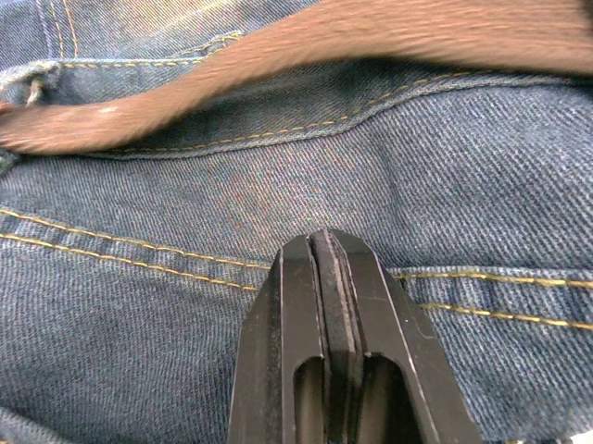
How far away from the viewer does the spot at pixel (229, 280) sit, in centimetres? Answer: roughly 9.8 cm
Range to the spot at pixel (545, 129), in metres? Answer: roughly 0.080 m
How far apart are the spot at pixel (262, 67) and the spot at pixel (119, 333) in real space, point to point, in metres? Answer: roughly 0.081 m
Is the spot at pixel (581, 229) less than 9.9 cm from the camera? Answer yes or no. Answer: yes
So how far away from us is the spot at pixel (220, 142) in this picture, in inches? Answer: roughly 4.4 in
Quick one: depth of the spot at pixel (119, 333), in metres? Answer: roughly 0.100 m
